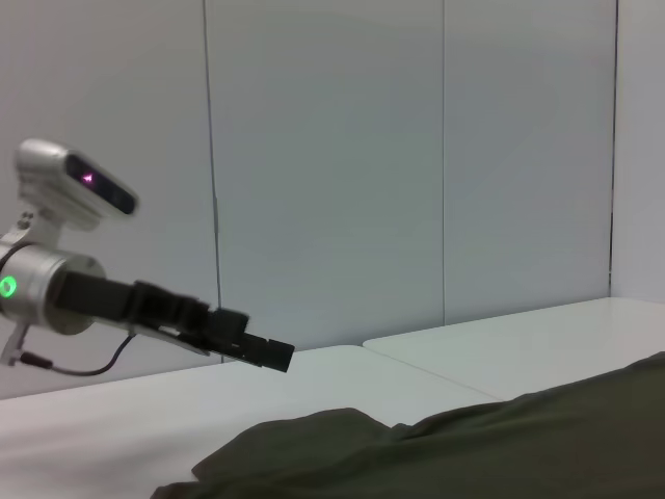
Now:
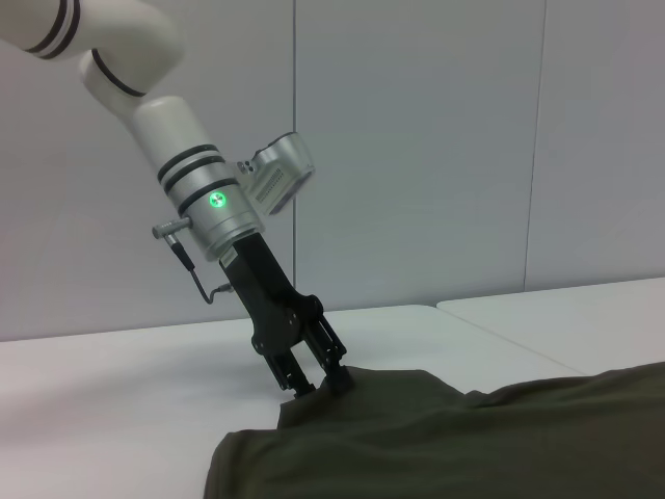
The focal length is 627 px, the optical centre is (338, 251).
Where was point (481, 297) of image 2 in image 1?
[405, 333]
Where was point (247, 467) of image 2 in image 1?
out of view
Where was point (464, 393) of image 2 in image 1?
[390, 427]
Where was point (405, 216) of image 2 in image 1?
[328, 259]
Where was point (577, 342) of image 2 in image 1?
[494, 370]
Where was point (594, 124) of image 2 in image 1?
[497, 164]
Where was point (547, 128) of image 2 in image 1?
[454, 170]
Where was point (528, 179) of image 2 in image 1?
[440, 218]
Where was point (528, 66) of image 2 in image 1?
[432, 113]
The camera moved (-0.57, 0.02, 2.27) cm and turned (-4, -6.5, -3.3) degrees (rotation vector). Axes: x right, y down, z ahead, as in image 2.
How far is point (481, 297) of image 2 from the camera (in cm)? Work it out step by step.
In image 1: (405, 333)
Lens distortion: small
Corrected for the turn = (405, 333) rotated by (4, 6.5, 3.3) degrees = (474, 296)
Disparity in x = 474 − 481 = -7 px, too small to triangulate
Depth by eye ≈ 98.1 cm
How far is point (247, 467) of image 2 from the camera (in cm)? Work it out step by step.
In image 1: out of view, so can't triangulate
Depth by eye ≈ 44.2 cm
